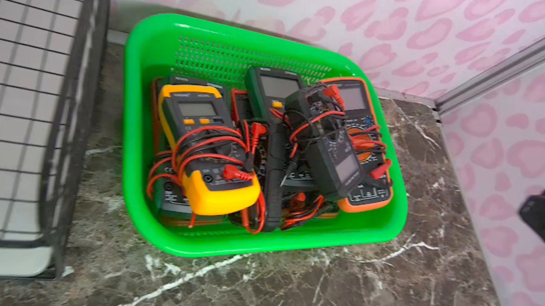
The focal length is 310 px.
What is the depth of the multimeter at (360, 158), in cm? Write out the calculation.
Physical size ≈ 17.5 cm
Opposite edges: (349, 77), (368, 210)
Size in pixels = sqrt((368 - 349)^2 + (210 - 77)^2) = 134 px
Depth = focal length * physical size / size in pixels = 310 * 17.5 / 134 = 40.5 cm
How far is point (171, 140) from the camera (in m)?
0.30
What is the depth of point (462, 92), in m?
0.71
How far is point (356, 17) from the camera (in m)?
0.48
